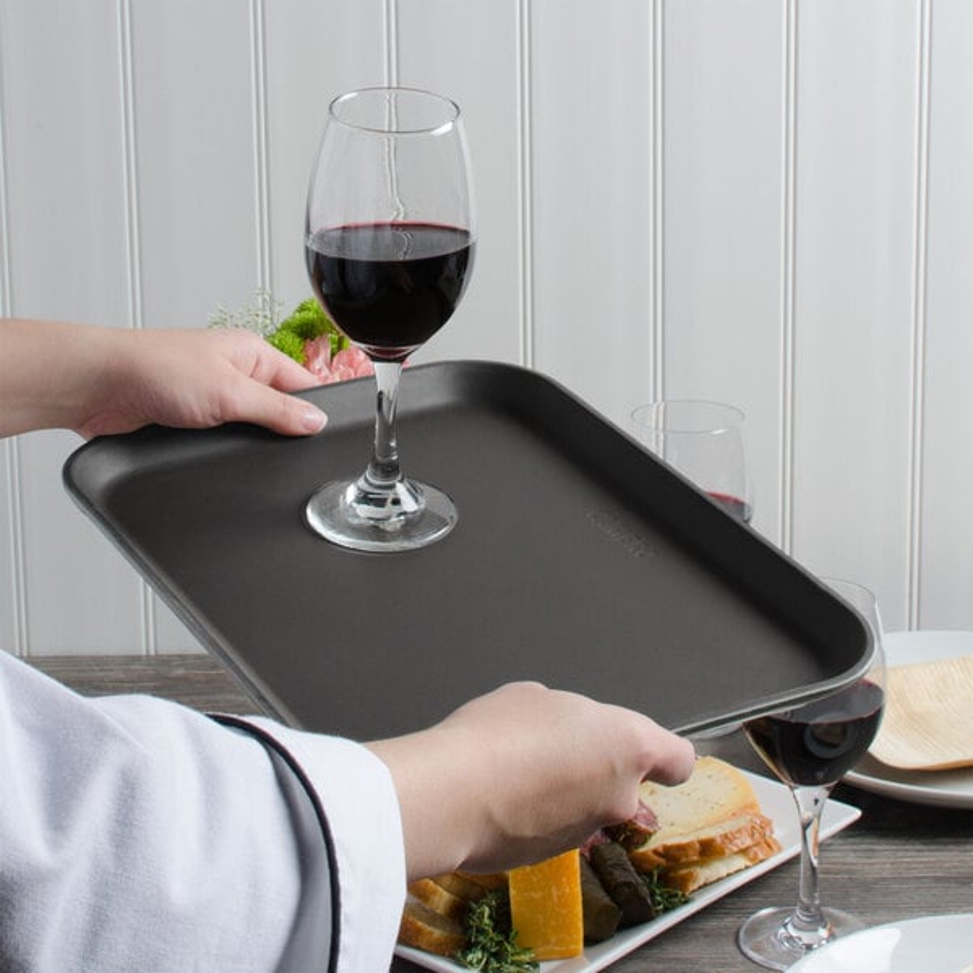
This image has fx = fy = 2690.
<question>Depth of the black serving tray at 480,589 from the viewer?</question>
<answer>1.18 metres</answer>
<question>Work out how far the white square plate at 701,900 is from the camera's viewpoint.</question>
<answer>1.32 metres</answer>
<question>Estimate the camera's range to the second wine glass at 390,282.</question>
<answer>1.22 metres</answer>
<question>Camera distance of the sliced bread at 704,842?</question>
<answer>1.34 metres</answer>
